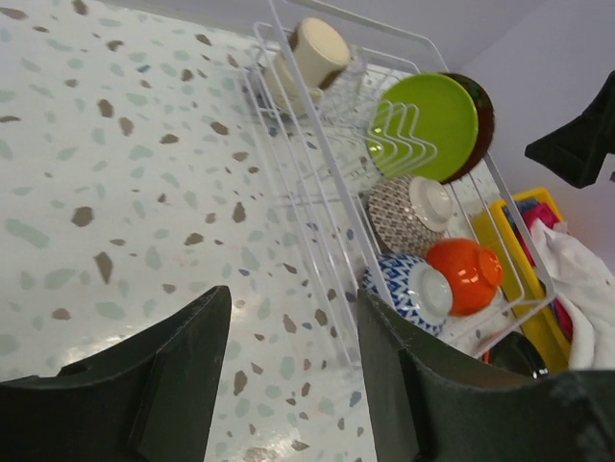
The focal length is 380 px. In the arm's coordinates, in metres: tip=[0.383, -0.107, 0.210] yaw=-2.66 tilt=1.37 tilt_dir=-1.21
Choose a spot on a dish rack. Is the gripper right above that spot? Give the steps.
Dish rack: pixel (317, 220)
Spot straight below the gripper: (167, 366)
Gap right in the picture ≈ 0.138 m
Gap up in the picture ≈ 0.174 m
Picture right, in the arm's axes = (cos(yaw), sin(yaw)) = (cos(-2.66), sin(-2.66)) = (-0.886, -0.463)
Picture up, in the arm's axes = (-sin(yaw), cos(yaw)) = (0.463, -0.886)
Move = gap right × picture right + gap up × picture up = 0.138 × (-0.886, -0.463) + 0.174 × (0.463, -0.886) = (-0.042, -0.218) m
Target = tip + move = (0.383, -0.107) + (-0.042, -0.218) = (0.341, -0.325) m
Distance to move = √((-0.042)² + (-0.218)²) = 0.222 m
Lined up (within 0.02 m)? 0.222 ≥ 0.02, so no
